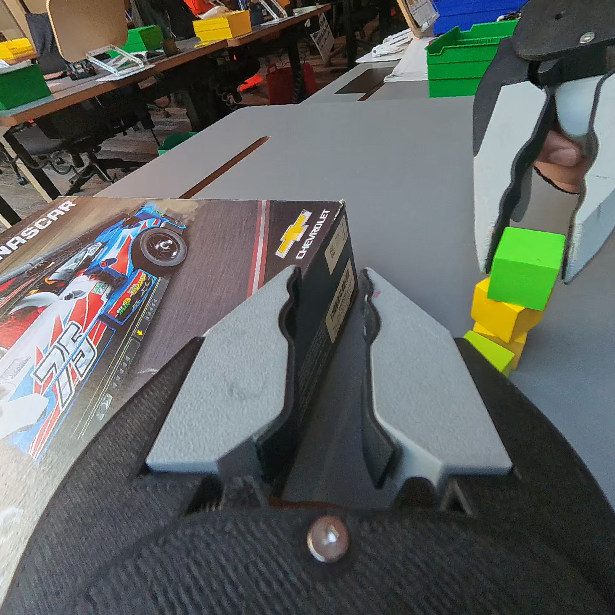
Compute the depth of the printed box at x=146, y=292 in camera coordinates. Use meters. approximately 0.190 m
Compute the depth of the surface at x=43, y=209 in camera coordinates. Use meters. approximately 0.292 m
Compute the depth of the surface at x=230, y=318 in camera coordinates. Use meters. approximately 0.104 m
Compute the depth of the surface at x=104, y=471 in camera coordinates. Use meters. approximately 0.066 m
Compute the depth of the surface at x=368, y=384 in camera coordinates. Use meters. approximately 0.080 m
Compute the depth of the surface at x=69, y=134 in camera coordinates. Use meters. approximately 1.440 m
